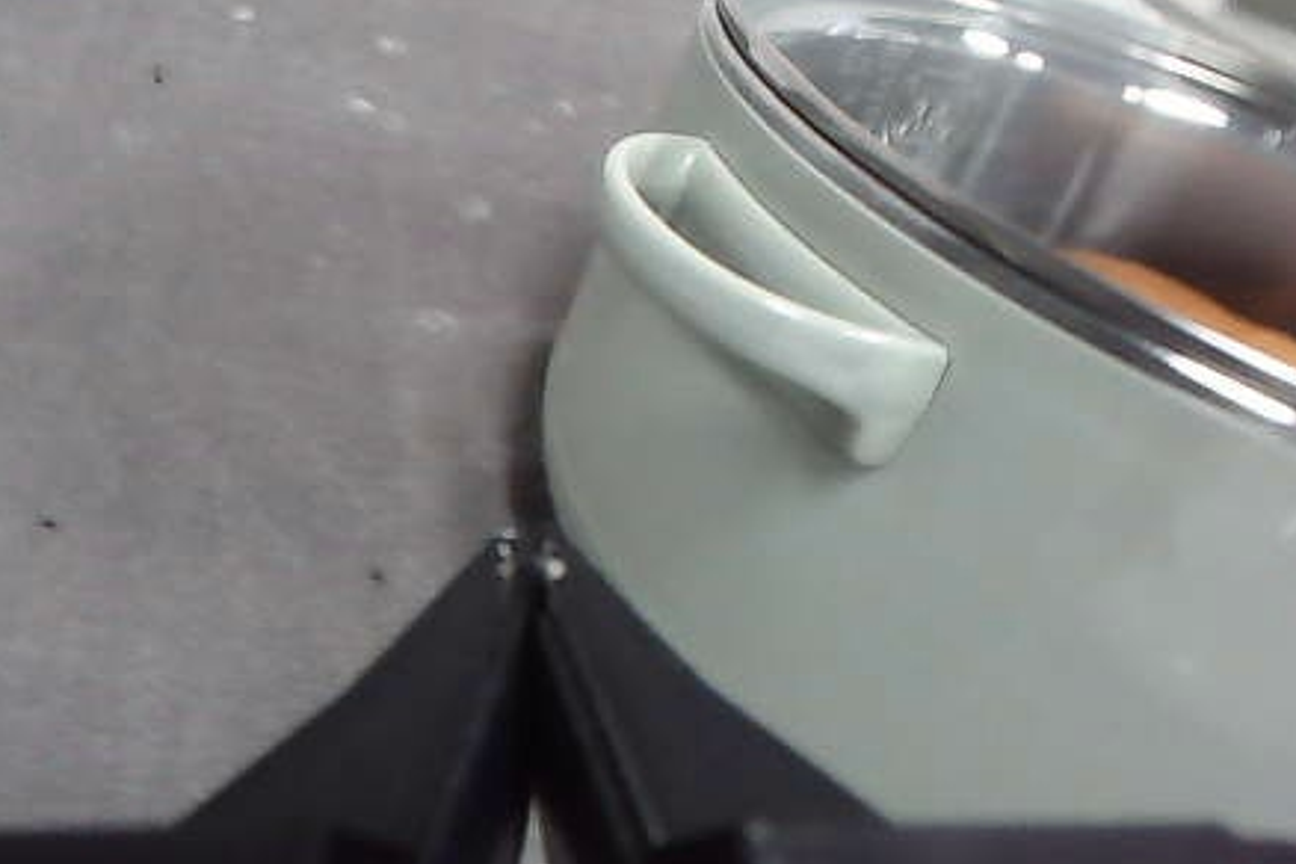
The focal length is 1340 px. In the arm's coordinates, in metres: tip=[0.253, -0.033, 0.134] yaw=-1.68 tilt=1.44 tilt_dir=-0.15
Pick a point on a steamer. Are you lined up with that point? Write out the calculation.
Steamer: at (983, 537)
Spot straight below the gripper: below the image
Gap right in the image ~ 0.085 m
Gap up in the image ~ 0.070 m
Image right, in the arm's axes = (cos(yaw), sin(yaw)) = (cos(-1.68), sin(-1.68)) = (-0.109, -0.994)
Image up, in the arm's axes = (-sin(yaw), cos(yaw)) = (0.994, -0.109)
Move = gap right * image right + gap up * image up = 0.085 * (-0.109, -0.994) + 0.070 * (0.994, -0.109) = (0.060, -0.092) m
New position = tip + move = (0.253, -0.033) + (0.060, -0.092) = (0.313, -0.125) m
Distance to move = sqrt(0.060**2 + (-0.092)**2) = 0.110 m
Lined up (within 0.02 m)? 0.110 >= 0.02, so no
